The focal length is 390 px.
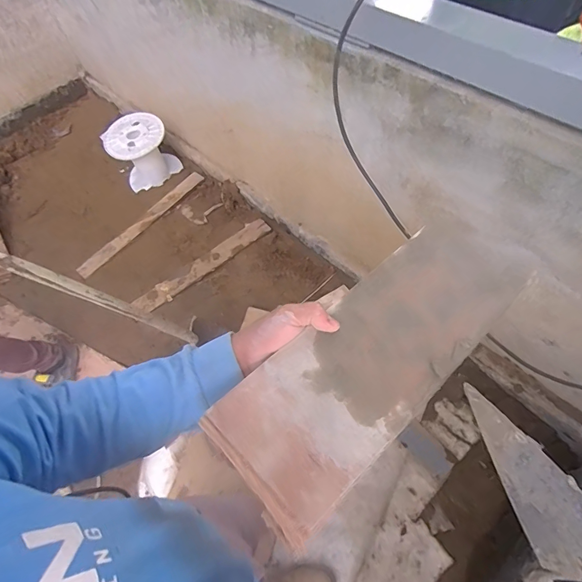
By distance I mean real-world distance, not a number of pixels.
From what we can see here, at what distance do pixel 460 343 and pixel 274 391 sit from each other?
6.89 inches

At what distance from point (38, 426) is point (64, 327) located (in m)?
1.655

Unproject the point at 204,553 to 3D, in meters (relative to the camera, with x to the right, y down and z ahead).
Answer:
(-0.077, 0.232, 0.347)

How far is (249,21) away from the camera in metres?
1.209

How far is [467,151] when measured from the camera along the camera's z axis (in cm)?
96.5

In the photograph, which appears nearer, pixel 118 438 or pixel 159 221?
pixel 118 438

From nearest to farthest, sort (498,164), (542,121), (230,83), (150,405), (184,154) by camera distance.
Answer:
(150,405), (542,121), (498,164), (230,83), (184,154)

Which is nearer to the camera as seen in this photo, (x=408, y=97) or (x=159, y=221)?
(x=408, y=97)

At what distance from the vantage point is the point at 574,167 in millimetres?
794

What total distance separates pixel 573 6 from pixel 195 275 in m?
1.561

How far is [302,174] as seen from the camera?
1.656 metres

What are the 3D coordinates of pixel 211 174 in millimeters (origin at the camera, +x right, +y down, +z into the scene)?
(-441, -644, 2172)

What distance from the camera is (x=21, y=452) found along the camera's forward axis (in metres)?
0.310

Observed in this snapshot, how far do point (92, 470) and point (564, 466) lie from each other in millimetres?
1509

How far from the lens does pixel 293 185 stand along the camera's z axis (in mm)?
1762

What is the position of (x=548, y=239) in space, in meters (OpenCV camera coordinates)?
(0.630, -0.125, 0.961)

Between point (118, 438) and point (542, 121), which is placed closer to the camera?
point (118, 438)

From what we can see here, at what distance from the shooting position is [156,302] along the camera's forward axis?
70.78 inches

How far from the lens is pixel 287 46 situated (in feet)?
3.813

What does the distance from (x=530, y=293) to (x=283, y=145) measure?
1083 millimetres

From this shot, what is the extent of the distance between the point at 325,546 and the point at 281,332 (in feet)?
3.781

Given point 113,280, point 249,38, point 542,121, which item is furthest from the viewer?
point 113,280

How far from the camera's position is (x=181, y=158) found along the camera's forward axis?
7.443 feet
